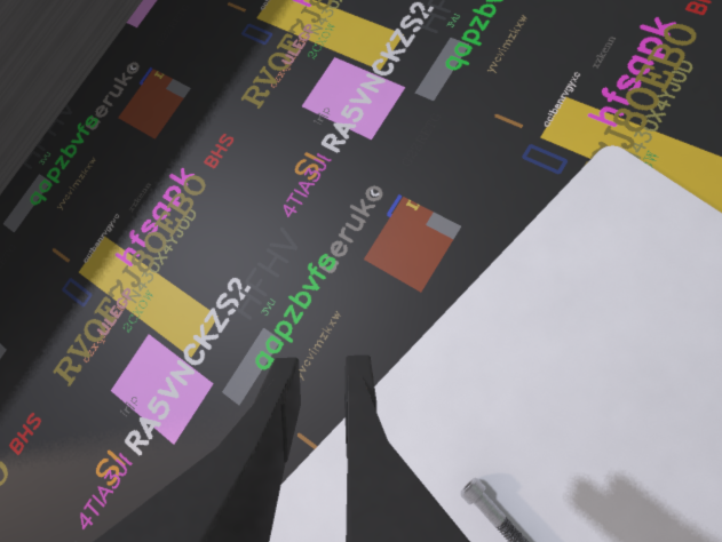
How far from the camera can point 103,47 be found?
45.5cm

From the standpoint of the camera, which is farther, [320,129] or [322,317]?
[320,129]

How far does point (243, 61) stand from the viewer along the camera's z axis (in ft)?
1.37

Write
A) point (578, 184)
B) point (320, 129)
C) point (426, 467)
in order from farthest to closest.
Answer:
point (320, 129)
point (578, 184)
point (426, 467)

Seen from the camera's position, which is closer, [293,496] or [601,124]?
[293,496]

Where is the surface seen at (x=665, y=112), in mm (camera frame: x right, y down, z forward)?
(223, -116, 327)

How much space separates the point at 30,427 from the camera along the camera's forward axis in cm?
37.3

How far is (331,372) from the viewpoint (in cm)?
33.2

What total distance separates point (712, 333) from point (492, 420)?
0.15 meters

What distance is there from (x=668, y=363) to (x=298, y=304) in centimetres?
25.7

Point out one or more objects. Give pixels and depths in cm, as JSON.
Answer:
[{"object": "bolt", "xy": [492, 512], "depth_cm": 27.5}]

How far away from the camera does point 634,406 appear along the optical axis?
284 millimetres

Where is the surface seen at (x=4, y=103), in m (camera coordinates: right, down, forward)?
(-0.323, -0.151, 0.406)

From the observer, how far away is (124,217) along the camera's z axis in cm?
40.4

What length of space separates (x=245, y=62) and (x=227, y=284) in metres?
0.21

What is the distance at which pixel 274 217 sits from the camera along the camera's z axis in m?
0.37

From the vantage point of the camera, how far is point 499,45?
36.8 centimetres

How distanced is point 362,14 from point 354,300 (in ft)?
0.86
